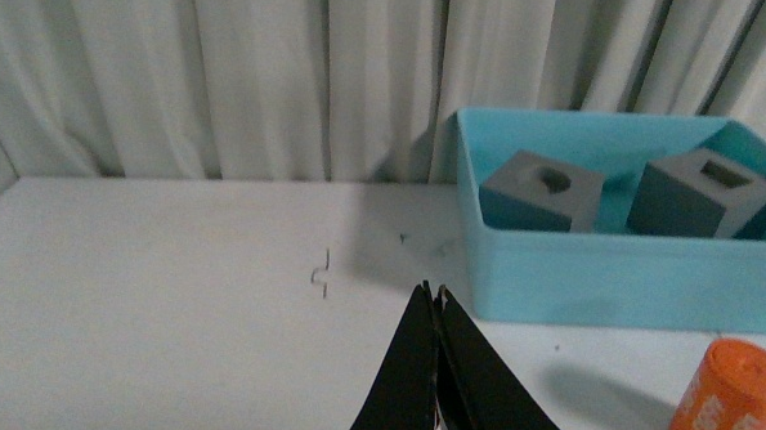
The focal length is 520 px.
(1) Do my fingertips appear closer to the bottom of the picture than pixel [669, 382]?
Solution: No.
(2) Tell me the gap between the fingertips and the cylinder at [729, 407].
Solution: About 0.312 m from the cylinder at [729, 407].
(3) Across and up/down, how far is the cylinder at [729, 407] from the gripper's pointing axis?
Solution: The gripper should go 0.205 m right and 0.202 m down.
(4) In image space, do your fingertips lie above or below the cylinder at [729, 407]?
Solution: The fingertips appear above the cylinder at [729, 407] in the image.
